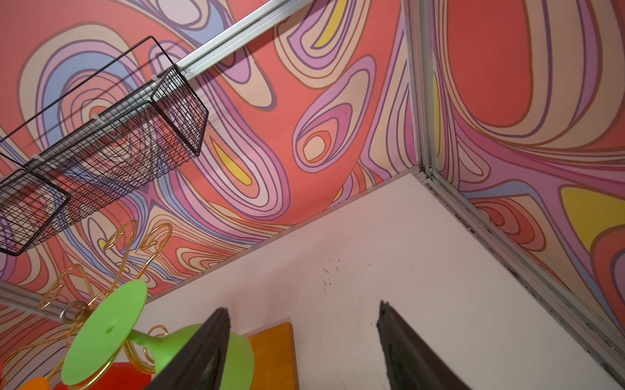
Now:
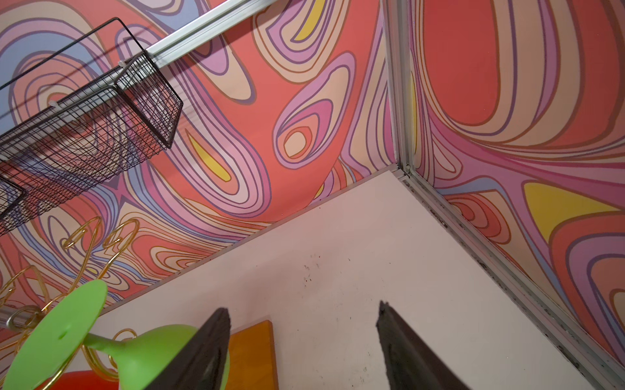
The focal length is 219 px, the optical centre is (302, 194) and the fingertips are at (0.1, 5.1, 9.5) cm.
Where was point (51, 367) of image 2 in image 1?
[102, 358]
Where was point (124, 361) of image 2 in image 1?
[160, 356]
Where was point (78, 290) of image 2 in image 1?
[121, 289]
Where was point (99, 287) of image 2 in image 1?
[139, 287]
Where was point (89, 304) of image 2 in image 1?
[131, 303]
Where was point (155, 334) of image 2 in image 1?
[187, 332]
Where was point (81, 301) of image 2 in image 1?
[123, 299]
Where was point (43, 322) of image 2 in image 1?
[92, 317]
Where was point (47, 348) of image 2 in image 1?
[96, 340]
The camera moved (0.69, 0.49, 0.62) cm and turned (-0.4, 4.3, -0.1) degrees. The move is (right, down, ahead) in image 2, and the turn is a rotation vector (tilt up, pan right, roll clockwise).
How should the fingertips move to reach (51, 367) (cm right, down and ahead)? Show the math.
In image 1: (102, 358)
Lens distortion: small, but non-square pixels can throw off triangulation
Estimated depth ~ 15.1 cm
Right of the camera ~ -17.4 cm
Down from the camera ~ 11.2 cm
Offset = (right, down, depth) - fingertips = (-17.4, 11.2, 15.1) - (0.1, 5.1, 9.5) = (-17.5, 6.1, 5.6) cm
If I closed now, would that point be between the fingertips? no
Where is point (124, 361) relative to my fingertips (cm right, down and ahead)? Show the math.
In image 1: (160, 356)
Lens distortion: small
With the camera's turn undone = (160, 356) rotated by (0.4, -4.3, 0.1) degrees = (136, 362)
Shift in x = 136 - 124 = 12 px
Pixels from centre = 136 - 302 = -166 px
Depth = (focal length * move right - pixels from centre * move ahead) / shift = (219 * 0.69 - (-166) * 0.62) / 12 = (151.11 - (-102.92)) / 12 = 254.03 / 12 = 21.2 cm
Right of the camera ~ -17.2 cm
Down from the camera ~ 15.1 cm
Offset = (right, down, depth) - fingertips = (-17.2, 15.1, 21.2) - (0.1, 5.1, 9.5) = (-17.3, 10.0, 11.7) cm
If I closed now, would that point be between the fingertips? no
